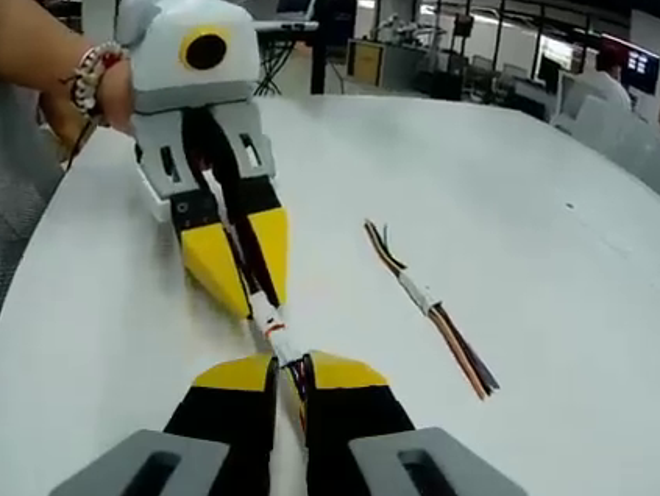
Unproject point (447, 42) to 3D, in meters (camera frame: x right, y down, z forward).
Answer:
(2.164, -3.421, 4.664)

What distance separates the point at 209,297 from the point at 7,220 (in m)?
0.215

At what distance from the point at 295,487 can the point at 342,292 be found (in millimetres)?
121

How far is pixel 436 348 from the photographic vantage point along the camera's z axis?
0.179 metres

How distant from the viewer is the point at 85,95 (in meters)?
0.175

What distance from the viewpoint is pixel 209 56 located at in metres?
0.145

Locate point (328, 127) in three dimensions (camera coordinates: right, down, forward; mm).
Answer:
(1, -178, 466)

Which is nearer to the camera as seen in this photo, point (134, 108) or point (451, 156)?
point (134, 108)

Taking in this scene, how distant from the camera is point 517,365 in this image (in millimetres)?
170

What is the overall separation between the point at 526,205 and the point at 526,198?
2.1 cm

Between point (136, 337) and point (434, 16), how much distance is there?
22.891 ft

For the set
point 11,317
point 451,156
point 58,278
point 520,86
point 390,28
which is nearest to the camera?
point 11,317

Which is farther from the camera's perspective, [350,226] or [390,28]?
[390,28]

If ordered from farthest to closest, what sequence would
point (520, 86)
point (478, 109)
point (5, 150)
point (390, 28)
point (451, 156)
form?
1. point (390, 28)
2. point (520, 86)
3. point (478, 109)
4. point (451, 156)
5. point (5, 150)

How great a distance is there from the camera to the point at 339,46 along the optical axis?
517.1 cm

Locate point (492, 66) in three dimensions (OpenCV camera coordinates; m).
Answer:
(2.875, -2.921, 4.497)

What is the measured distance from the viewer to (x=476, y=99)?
430.6 cm

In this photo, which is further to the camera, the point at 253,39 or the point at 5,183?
the point at 5,183

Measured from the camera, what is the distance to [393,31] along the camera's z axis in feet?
15.334

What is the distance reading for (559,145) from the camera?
2.099 feet

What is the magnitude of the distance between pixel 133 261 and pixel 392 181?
0.851 feet

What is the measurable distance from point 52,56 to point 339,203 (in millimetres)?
293

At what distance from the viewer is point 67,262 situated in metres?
0.183
